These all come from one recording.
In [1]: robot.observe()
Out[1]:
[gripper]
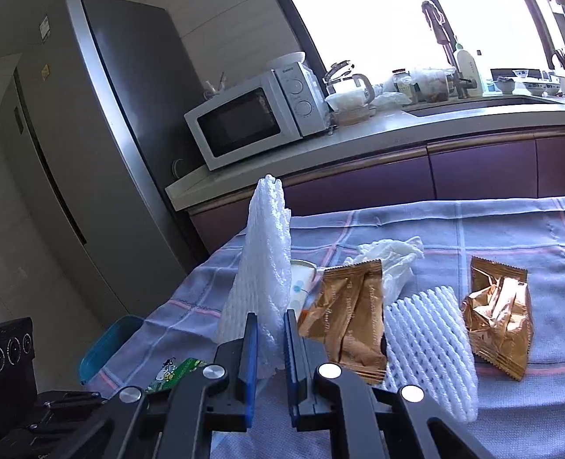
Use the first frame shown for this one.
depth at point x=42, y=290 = 39.4 inches
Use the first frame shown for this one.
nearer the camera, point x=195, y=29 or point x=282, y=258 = point x=282, y=258
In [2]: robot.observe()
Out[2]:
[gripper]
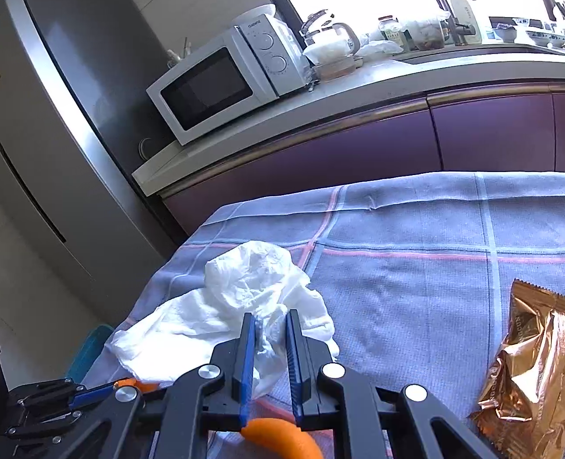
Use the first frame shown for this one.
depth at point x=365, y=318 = 7.5 inches
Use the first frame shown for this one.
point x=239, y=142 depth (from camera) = 35.4 inches
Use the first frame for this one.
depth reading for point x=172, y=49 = 38.7 inches
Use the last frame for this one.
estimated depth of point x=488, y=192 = 8.0 inches
